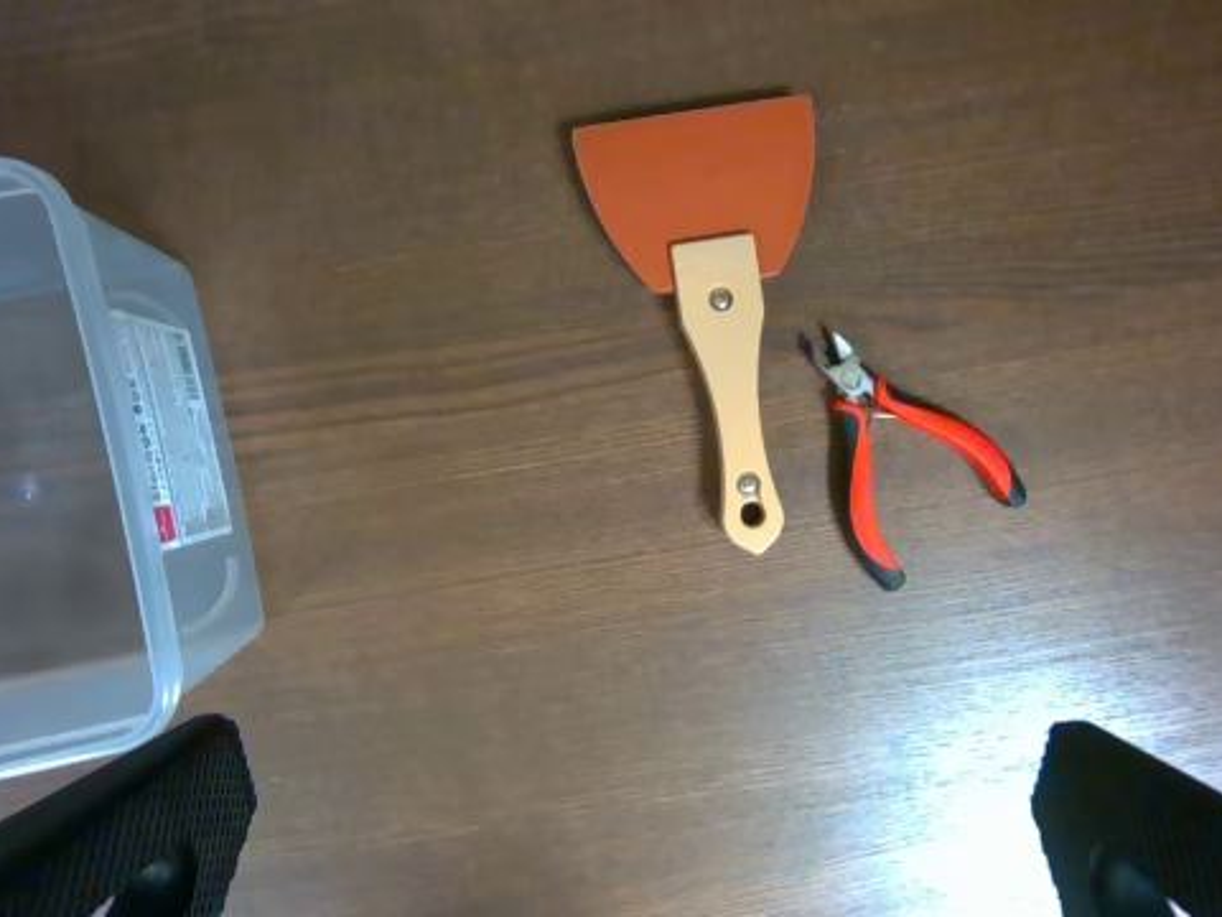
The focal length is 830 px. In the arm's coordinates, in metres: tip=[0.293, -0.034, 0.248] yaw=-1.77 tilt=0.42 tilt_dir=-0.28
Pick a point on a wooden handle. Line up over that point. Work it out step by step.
Wooden handle: at (719, 268)
Where the gripper would land: (615, 528)
Offset right in the picture ≈ 0.041 m
Offset up in the picture ≈ 0.108 m
Picture right, in the arm's axes = (cos(yaw), sin(yaw)) = (cos(-1.77), sin(-1.77)) = (-0.198, -0.980)
Picture up, in the arm's axes = (-sin(yaw), cos(yaw)) = (0.980, -0.198)
Move = offset right * picture right + offset up * picture up = 0.041 * (-0.198, -0.980) + 0.108 * (0.980, -0.198) = (0.098, -0.062) m
New position = tip + move = (0.293, -0.034) + (0.098, -0.062) = (0.391, -0.096) m
Distance to move = sqrt(0.098^2 + (-0.062)^2) = 0.116 m
Lined up already (within 0.02 m)? 0.116 >= 0.02, so no
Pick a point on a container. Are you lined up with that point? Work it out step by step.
Container: at (44, 597)
Where the gripper would land: (615, 528)
Offset right in the picture ≈ -0.244 m
Offset up in the picture ≈ -0.031 m
Picture right, in the arm's axes = (cos(yaw), sin(yaw)) = (cos(-1.77), sin(-1.77)) = (-0.198, -0.980)
Picture up, in the arm's axes = (-sin(yaw), cos(yaw)) = (0.980, -0.198)
Move = offset right * picture right + offset up * picture up = -0.244 * (-0.198, -0.980) + (-0.031) * (0.980, -0.198) = (0.018, 0.245) m
New position = tip + move = (0.293, -0.034) + (0.018, 0.245) = (0.311, 0.211) m
Distance to move = sqrt(0.018^2 + 0.245^2) = 0.246 m
Lined up (within 0.02 m)? 0.246 >= 0.02, so no
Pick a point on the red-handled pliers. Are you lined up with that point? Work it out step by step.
Red-handled pliers: at (871, 396)
Where the gripper would land: (615, 528)
Offset right in the picture ≈ 0.107 m
Offset up in the picture ≈ 0.057 m
Picture right, in the arm's axes = (cos(yaw), sin(yaw)) = (cos(-1.77), sin(-1.77)) = (-0.198, -0.980)
Picture up, in the arm's axes = (-sin(yaw), cos(yaw)) = (0.980, -0.198)
Move = offset right * picture right + offset up * picture up = 0.107 * (-0.198, -0.980) + 0.057 * (0.980, -0.198) = (0.035, -0.116) m
New position = tip + move = (0.293, -0.034) + (0.035, -0.116) = (0.328, -0.150) m
Distance to move = sqrt(0.035^2 + (-0.116)^2) = 0.121 m
Lined up (within 0.02 m)? 0.121 >= 0.02, so no
